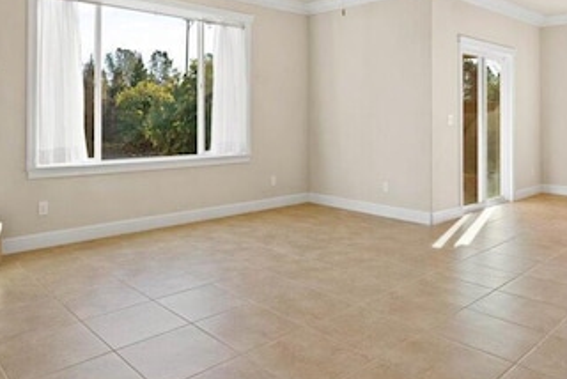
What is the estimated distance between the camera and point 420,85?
5409 millimetres

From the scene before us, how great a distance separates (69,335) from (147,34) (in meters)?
3.35

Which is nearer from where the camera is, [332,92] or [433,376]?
[433,376]

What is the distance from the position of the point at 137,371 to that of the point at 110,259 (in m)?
1.86

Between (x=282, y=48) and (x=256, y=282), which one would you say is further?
(x=282, y=48)

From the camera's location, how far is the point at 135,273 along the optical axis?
3793 mm

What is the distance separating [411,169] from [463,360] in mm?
3279

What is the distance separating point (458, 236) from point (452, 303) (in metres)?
1.91

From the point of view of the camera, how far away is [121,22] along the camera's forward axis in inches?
187

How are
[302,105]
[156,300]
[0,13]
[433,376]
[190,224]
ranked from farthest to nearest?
[302,105]
[190,224]
[0,13]
[156,300]
[433,376]

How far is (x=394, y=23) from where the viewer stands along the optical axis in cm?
555

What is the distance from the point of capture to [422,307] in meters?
3.26

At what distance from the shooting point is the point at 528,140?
7451mm

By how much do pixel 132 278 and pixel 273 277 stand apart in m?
1.06

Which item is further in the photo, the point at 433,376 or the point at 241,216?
the point at 241,216

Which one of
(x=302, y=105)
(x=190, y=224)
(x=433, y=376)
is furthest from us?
(x=302, y=105)

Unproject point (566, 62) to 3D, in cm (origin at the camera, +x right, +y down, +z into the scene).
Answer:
(429, -196, 733)

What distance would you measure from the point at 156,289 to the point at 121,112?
2216 mm

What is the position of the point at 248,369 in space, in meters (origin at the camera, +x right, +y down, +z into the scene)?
(-0.18, 0.86, 2.48)

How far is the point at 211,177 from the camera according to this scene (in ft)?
18.6

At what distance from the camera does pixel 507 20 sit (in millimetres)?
6615

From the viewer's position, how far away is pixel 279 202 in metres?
6.46

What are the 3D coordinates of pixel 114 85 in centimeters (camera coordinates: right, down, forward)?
(-175, -108, 478)
